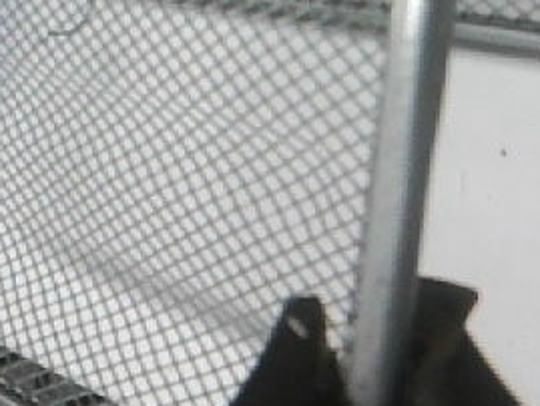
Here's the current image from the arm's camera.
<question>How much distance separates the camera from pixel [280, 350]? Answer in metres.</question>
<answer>0.101 m</answer>
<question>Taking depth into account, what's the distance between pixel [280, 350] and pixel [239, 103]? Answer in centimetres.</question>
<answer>18.0 cm</answer>
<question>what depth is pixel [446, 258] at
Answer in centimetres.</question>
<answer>23.5 cm</answer>
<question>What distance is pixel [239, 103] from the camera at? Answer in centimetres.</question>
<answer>27.7 cm</answer>
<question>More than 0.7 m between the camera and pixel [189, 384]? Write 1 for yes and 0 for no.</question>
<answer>0</answer>
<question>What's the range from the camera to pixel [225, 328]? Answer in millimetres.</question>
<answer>284 mm</answer>
